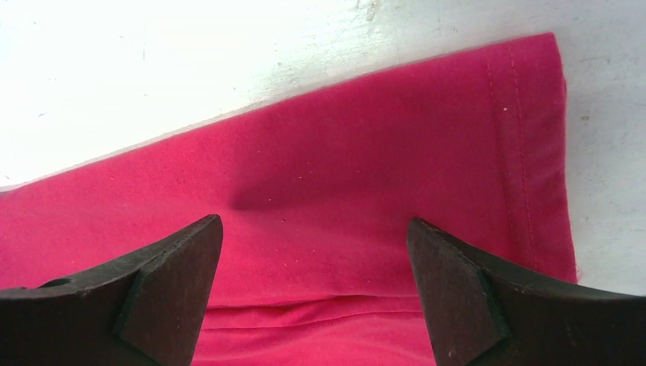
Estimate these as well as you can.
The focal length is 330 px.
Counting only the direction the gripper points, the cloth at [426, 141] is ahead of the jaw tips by 1.4 centimeters.
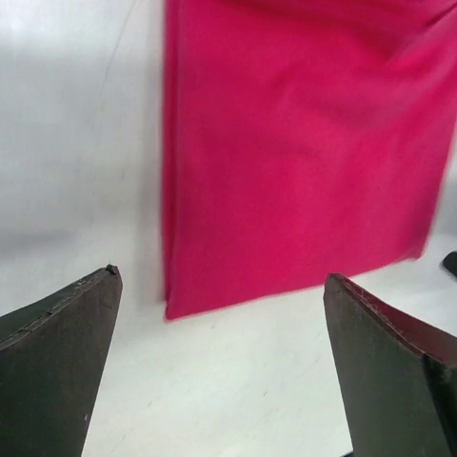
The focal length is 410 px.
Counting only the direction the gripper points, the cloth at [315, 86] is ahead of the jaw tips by 12.7 centimeters.
